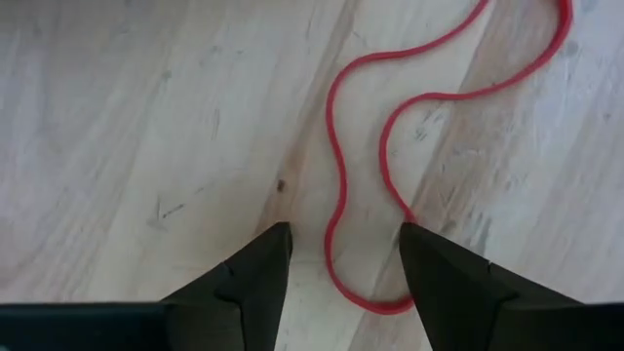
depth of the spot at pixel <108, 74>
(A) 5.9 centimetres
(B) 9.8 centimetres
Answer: (B)
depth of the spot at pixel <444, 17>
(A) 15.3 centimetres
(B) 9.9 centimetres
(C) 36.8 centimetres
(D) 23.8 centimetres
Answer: (B)
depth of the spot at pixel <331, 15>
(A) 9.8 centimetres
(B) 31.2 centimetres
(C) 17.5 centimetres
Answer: (A)
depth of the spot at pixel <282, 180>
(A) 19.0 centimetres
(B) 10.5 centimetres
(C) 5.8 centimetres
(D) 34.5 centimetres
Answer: (B)
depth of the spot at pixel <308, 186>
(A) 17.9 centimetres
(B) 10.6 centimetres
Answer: (B)
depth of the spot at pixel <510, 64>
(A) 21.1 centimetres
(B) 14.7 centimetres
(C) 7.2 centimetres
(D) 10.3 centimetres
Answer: (D)
